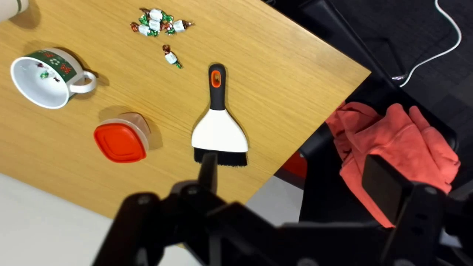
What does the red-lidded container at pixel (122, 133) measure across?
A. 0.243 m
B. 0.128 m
B. 0.128 m
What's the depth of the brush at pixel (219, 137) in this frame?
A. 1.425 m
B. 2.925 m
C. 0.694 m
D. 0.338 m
C. 0.694 m
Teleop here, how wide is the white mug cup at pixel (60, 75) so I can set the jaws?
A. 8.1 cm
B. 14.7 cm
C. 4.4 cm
B. 14.7 cm
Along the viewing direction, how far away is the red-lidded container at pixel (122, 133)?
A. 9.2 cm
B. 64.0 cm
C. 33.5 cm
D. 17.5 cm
B. 64.0 cm
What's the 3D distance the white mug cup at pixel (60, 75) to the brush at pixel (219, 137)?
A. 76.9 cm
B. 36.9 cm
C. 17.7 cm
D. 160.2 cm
B. 36.9 cm
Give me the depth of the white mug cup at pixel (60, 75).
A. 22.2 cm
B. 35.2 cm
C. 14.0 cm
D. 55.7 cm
D. 55.7 cm
